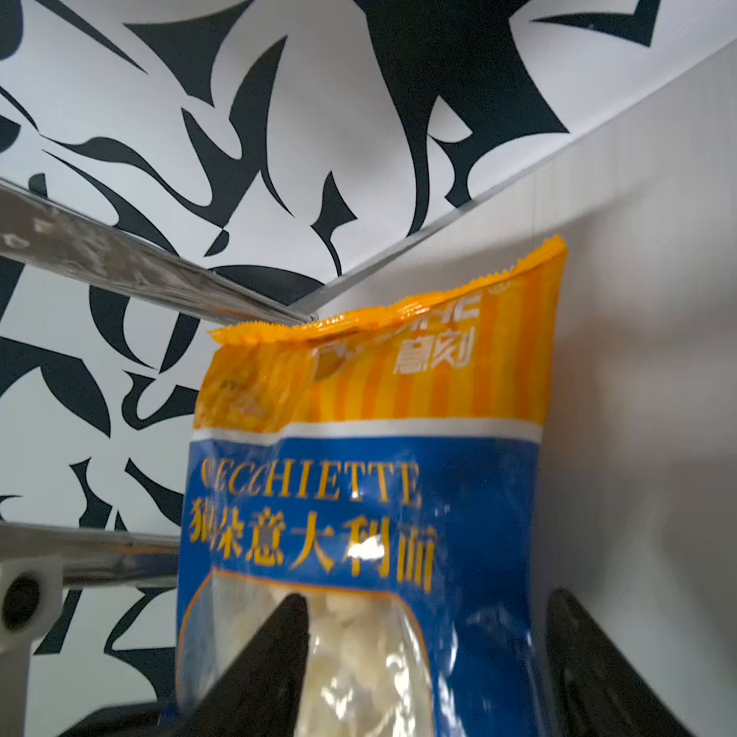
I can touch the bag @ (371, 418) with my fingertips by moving 0.8 inches left, 0.1 inches up and 2.8 inches forward.
